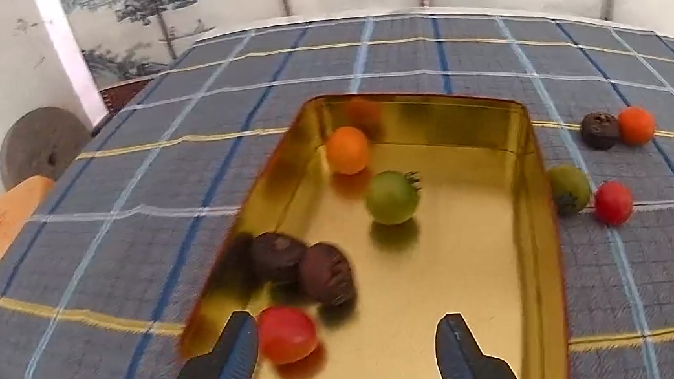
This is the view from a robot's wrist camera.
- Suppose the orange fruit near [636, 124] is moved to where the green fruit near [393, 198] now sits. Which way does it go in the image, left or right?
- Left.
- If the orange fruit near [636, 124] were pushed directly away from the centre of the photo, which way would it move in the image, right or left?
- Right.
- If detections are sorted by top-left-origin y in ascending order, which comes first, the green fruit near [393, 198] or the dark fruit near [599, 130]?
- The dark fruit.
